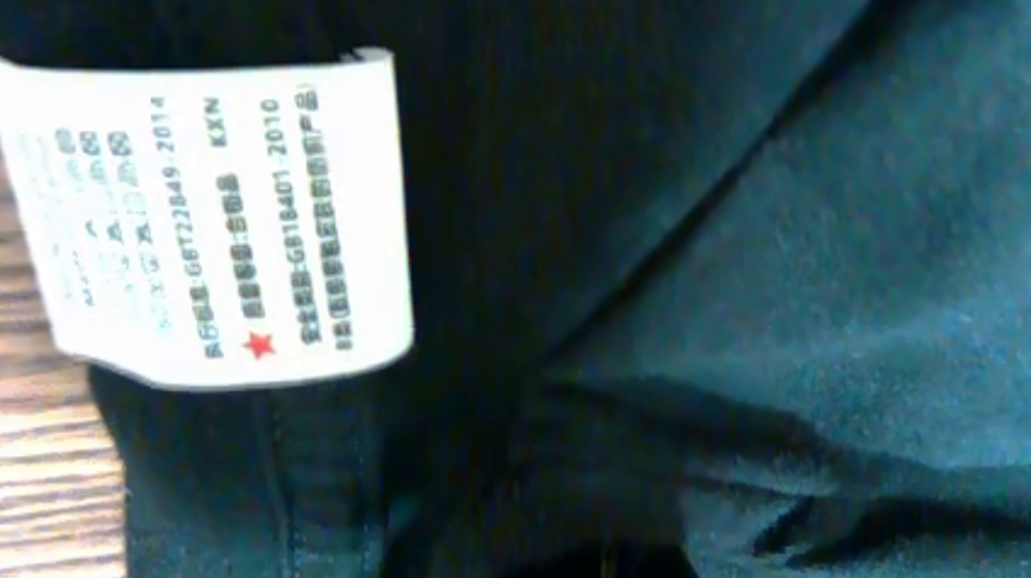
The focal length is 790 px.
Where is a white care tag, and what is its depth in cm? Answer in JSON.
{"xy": [210, 178], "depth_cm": 6.3}
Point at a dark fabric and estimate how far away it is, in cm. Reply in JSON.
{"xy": [905, 321], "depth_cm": 7.9}
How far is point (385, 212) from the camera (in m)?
0.068
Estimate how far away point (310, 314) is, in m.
0.070
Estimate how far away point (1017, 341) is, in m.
0.082
